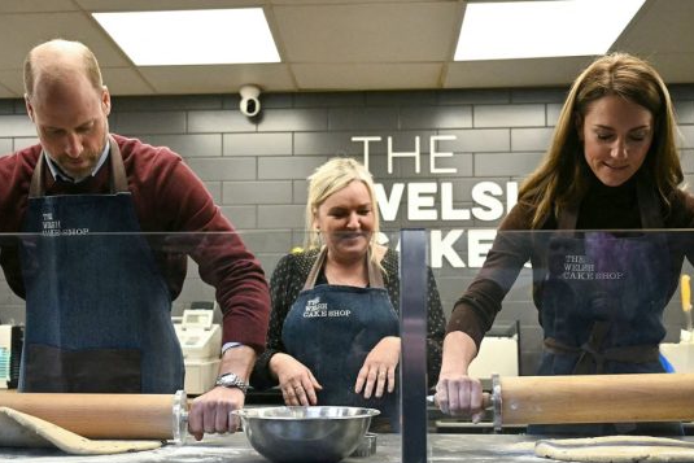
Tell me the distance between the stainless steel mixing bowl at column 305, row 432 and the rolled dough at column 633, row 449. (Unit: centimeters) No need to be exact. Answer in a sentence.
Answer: The vector from the stainless steel mixing bowl at column 305, row 432 to the rolled dough at column 633, row 449 has a length of 53 cm.
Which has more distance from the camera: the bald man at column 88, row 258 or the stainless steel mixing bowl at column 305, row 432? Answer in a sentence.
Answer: Checking the stainless steel mixing bowl at column 305, row 432 against the bald man at column 88, row 258, the farther from the camera turns out to be the bald man.
